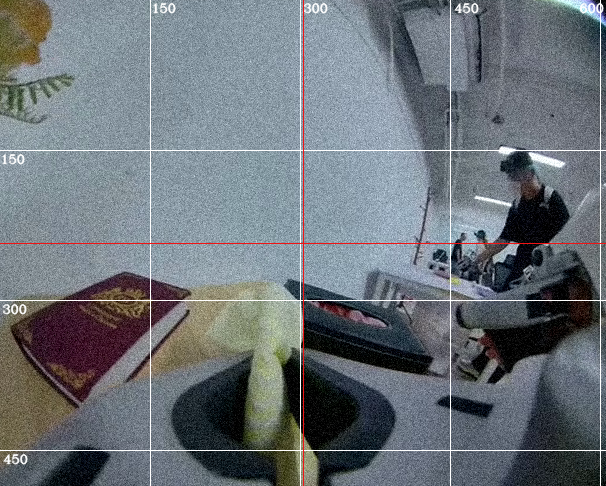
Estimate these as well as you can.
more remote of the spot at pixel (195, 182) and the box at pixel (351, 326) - the spot at pixel (195, 182)
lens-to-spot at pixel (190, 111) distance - 11 in
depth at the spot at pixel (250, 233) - 18 in
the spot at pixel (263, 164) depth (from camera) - 17 in
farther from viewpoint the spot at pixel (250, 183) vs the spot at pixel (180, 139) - the spot at pixel (250, 183)
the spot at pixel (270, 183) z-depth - 19 in
